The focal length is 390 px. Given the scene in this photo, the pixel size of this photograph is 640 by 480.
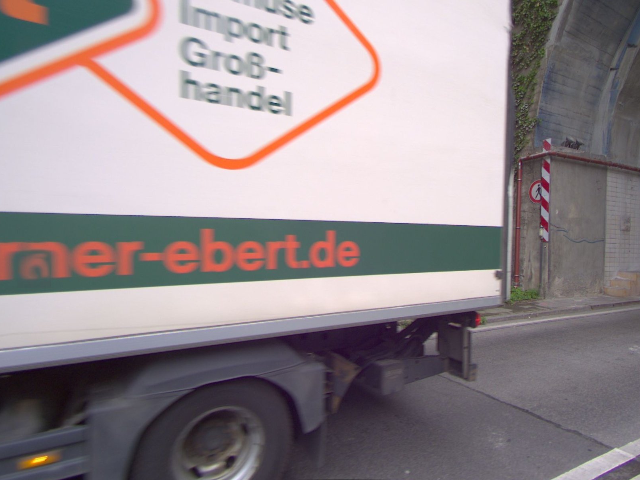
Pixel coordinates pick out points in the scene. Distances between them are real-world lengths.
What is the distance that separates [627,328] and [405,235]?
6685mm

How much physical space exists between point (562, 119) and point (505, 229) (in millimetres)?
1091

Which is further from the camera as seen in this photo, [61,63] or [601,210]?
[601,210]

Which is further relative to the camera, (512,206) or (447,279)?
(512,206)

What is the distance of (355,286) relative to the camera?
2214 millimetres

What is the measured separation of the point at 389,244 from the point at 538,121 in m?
1.63

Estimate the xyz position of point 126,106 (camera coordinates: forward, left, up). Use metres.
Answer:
(1.68, 0.79, 0.52)

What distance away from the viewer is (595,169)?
10.4 m

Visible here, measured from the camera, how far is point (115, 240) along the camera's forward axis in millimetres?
1674

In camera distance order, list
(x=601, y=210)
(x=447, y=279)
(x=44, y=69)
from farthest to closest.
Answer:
(x=601, y=210)
(x=447, y=279)
(x=44, y=69)

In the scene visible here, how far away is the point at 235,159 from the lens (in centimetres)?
192

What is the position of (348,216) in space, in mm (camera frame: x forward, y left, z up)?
(2203, -163, 125)

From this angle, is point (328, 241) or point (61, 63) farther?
point (328, 241)

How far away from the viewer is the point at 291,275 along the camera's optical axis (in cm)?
203

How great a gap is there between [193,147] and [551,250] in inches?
107

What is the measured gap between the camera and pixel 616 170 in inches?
429

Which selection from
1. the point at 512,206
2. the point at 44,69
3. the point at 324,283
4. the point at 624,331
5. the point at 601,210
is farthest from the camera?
the point at 601,210

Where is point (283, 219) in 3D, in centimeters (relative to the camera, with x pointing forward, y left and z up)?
(202, 18, 10)

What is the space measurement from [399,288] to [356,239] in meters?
0.42

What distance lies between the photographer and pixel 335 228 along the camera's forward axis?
7.14 feet

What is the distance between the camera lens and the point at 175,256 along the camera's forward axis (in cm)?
180

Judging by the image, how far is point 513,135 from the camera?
2.80 metres

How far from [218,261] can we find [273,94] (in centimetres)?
83
